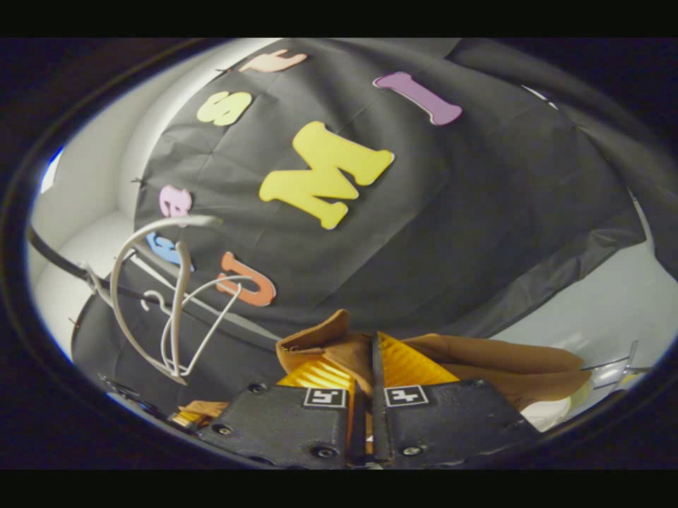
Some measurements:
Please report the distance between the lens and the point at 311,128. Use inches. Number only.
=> 18.3
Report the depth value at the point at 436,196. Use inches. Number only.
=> 22.1
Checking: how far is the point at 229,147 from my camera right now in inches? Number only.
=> 19.4
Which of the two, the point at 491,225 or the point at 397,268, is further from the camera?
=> point at 397,268
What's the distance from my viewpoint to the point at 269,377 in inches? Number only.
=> 32.2
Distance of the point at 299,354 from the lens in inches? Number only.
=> 4.2
